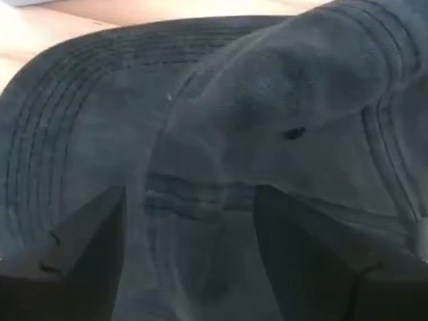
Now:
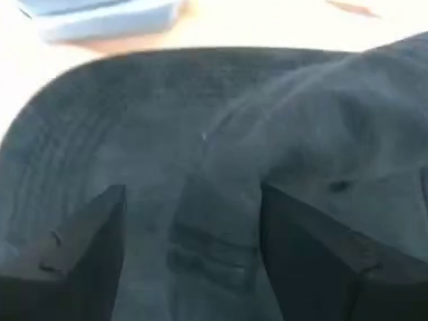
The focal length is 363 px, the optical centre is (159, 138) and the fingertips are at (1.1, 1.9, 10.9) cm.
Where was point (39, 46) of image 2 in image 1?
[5, 10]
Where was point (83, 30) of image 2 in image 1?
out of view
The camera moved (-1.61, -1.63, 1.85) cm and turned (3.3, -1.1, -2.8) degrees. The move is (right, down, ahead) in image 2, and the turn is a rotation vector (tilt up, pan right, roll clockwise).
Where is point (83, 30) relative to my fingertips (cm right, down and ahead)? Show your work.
In image 1: out of view, so can't triangulate
Estimated depth ≈ 17.5 cm
Right of the camera = (x - centre x) · depth / focal length = (83 - 159) · 17.5 / 363 = -3.7 cm
Down from the camera = (y - centre y) · depth / focal length = (30 - 138) · 17.5 / 363 = -5.2 cm
From the fingertips = (right, down, depth) - fingertips = (-3.7, -5.2, 17.5) - (1.1, 1.9, 10.9) = (-4.8, -7.1, 6.6) cm
Between the fingers? no
